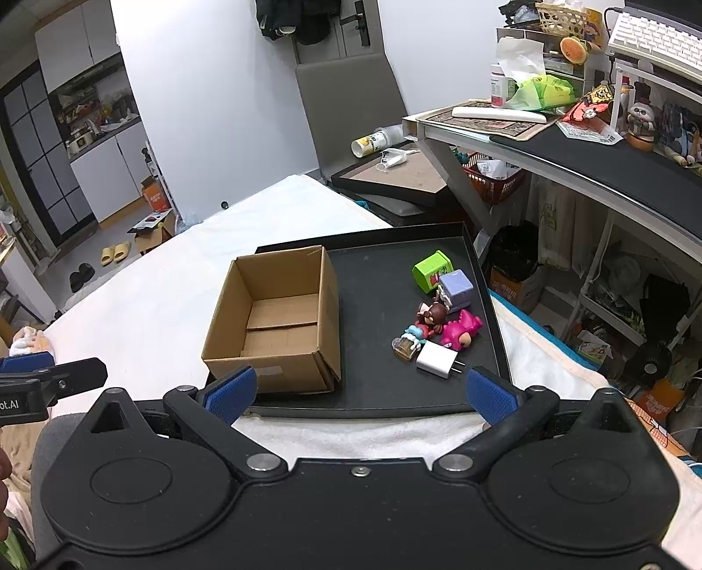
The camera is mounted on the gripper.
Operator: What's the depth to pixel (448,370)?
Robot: 39.7 centimetres
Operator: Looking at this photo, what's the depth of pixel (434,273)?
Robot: 48.4 centimetres
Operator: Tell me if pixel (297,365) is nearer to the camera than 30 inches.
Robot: yep
